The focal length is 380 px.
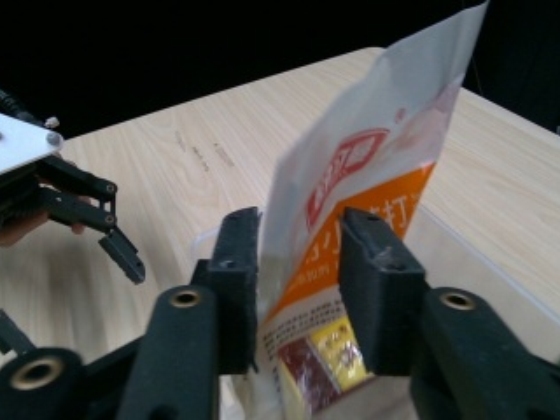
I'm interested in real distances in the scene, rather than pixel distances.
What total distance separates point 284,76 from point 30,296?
42.5cm

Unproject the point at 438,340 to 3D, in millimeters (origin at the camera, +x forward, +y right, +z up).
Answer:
(64, 26, -21)

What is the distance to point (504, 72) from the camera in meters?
1.27

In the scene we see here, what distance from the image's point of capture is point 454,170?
0.38 meters

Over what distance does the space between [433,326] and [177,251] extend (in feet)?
0.93

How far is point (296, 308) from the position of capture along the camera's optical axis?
0.361 ft

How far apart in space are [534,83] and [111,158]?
1295mm

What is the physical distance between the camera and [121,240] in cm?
25.0

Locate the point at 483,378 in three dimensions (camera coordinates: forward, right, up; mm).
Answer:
(52, 27, -23)

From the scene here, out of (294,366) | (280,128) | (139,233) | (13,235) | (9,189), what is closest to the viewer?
(294,366)

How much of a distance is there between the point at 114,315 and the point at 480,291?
0.811ft

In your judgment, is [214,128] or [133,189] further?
[214,128]

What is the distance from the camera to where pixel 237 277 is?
73mm

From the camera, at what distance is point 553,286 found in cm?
28.3

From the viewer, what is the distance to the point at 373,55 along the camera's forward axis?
58.3 cm

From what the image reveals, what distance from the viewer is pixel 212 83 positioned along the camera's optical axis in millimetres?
872

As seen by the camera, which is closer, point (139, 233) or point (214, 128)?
point (139, 233)

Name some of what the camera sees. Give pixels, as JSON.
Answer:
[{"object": "orange-and-white snack pouch", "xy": [364, 175]}]
